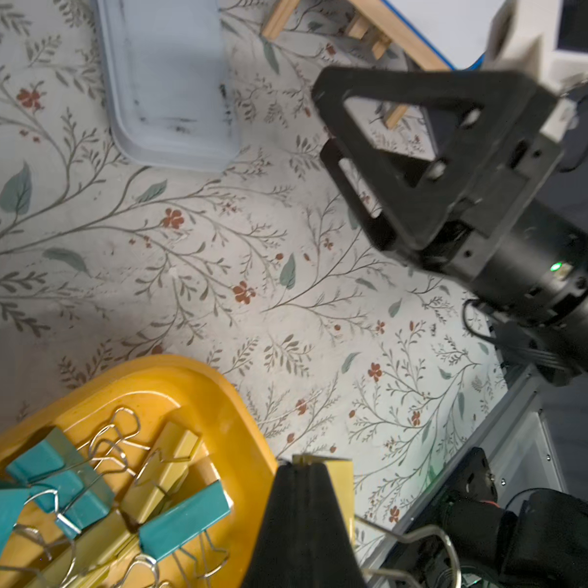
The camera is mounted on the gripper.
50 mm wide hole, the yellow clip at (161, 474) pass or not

Yes

